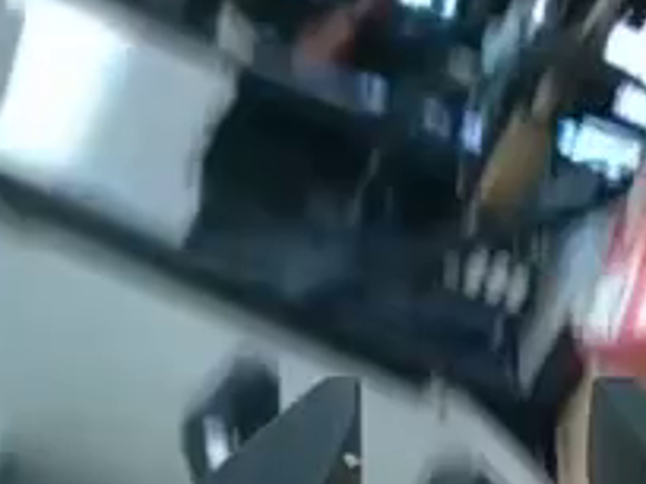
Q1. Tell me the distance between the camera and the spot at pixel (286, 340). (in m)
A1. 0.87

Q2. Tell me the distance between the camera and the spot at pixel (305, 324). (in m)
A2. 0.87

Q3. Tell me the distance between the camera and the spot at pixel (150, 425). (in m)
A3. 4.09

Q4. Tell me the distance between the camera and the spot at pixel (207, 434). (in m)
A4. 1.02

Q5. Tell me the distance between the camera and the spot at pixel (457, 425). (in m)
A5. 0.82

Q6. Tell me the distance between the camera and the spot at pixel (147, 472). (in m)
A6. 4.14

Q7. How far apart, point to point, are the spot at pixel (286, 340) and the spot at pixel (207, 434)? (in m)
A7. 0.20

